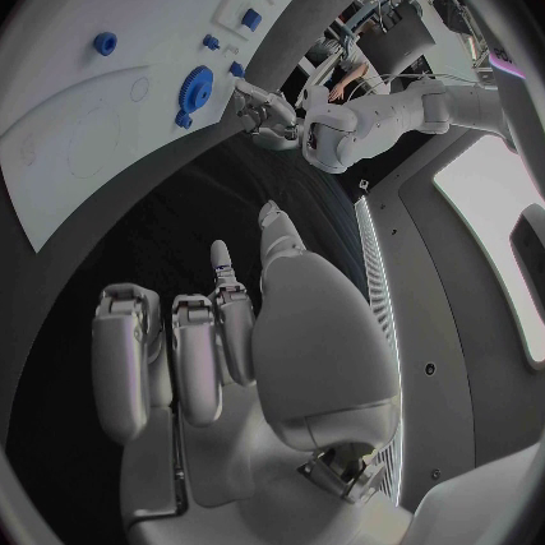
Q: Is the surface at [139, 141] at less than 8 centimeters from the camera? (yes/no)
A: No
